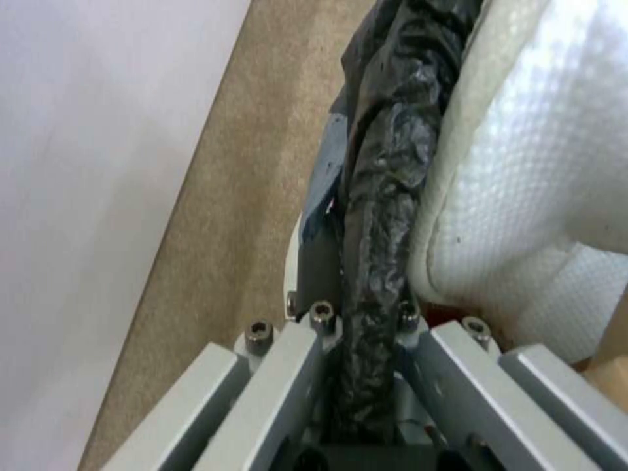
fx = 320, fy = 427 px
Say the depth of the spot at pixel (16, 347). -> 27.6 centimetres
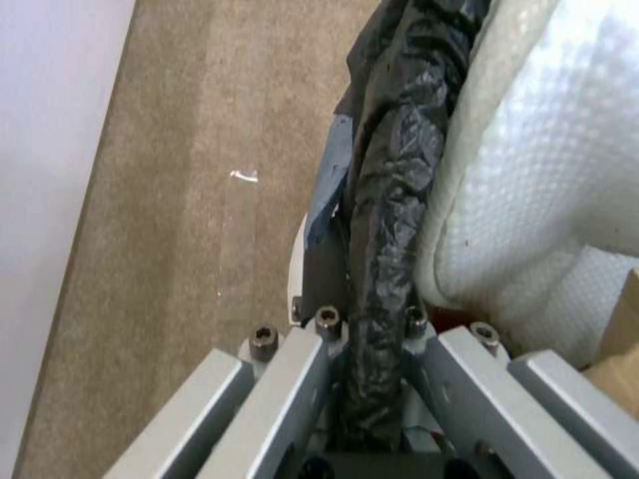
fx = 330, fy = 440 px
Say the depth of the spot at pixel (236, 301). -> 45.9 centimetres
